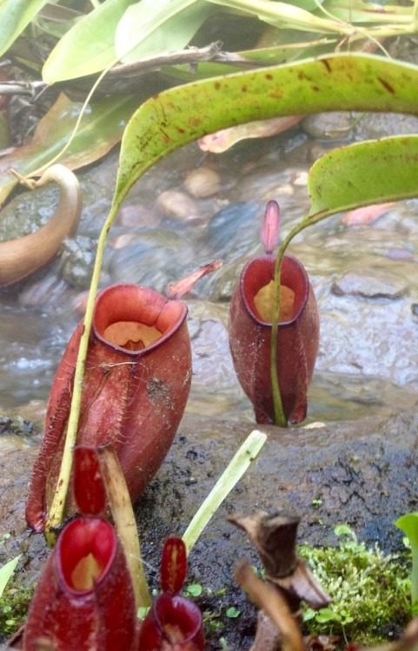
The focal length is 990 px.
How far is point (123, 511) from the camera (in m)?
0.440
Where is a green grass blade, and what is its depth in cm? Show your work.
Position in the image: (224, 485)
Endpoints: (184, 543), (261, 431)
Size in pixels = √((261 - 184)² + (543 - 431)²) = 136 px
True size ≈ 6.3 cm
Distance = focal length × true size / size in pixels = 990 × 6.3 / 136 = 45.9 cm
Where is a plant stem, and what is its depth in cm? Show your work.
Position in the image: (76, 390)
Endpoints: (50, 543), (121, 194)
Size in pixels = √((121 - 50)² + (543 - 194)²) = 356 px
True size ≈ 17.6 cm
Distance = focal length × true size / size in pixels = 990 × 17.6 / 356 = 48.9 cm
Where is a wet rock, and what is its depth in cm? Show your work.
Position in the image: (370, 286)
Endpoints: (331, 285), (408, 288)
Size in pixels = √((408 - 331)² + (288 - 285)²) = 77 px
True size ≈ 7.4 cm
Distance = focal length × true size / size in pixels = 990 × 7.4 / 77 = 95.1 cm
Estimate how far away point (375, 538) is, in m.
0.517
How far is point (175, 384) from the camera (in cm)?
51.8
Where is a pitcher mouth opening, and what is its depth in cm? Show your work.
Position in the image: (136, 317)
Endpoints: (94, 317), (184, 318)
Size in pixels = √((184 - 94)² + (318 - 317)²) = 90 px
True size ≈ 4.9 cm
Distance = focal length × true size / size in pixels = 990 × 4.9 / 90 = 53.9 cm
